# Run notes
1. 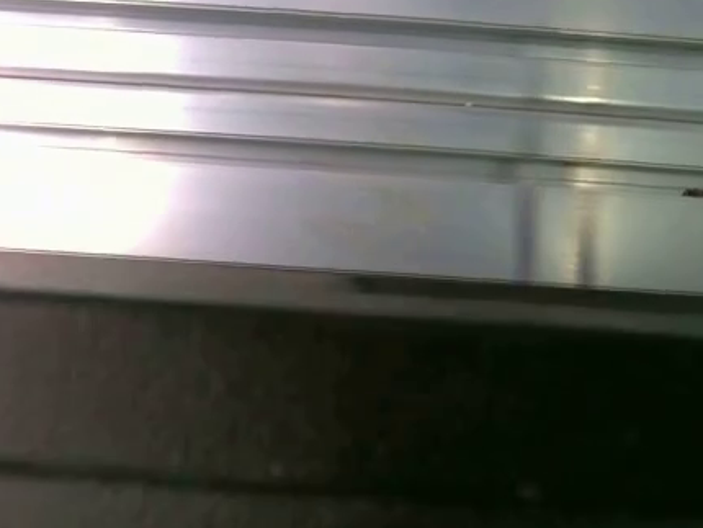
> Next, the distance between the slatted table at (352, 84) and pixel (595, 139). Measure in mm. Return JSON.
{"result_mm": 81}
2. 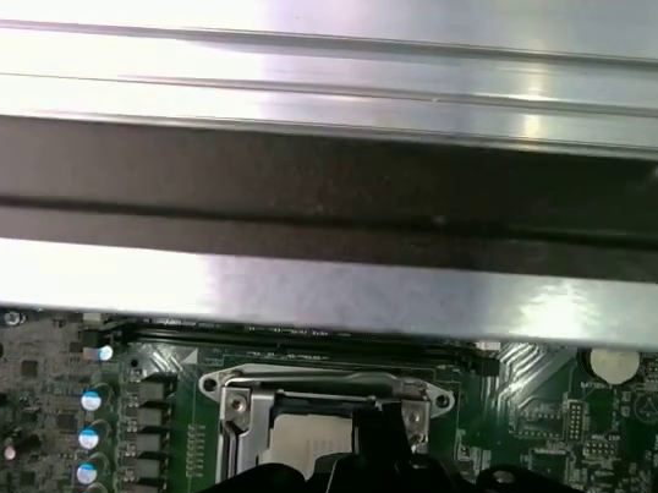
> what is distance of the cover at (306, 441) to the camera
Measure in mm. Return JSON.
{"result_mm": 190}
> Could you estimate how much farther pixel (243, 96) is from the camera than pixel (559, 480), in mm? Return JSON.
{"result_mm": 33}
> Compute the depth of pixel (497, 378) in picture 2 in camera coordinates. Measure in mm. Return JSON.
{"result_mm": 194}
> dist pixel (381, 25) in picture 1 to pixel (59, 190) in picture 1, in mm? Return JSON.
{"result_mm": 116}
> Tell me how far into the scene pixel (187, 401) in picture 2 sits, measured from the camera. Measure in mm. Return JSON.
{"result_mm": 199}
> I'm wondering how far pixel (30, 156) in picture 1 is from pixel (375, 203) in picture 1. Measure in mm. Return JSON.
{"result_mm": 112}
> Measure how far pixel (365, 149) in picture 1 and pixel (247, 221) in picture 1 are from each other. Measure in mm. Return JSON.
{"result_mm": 44}
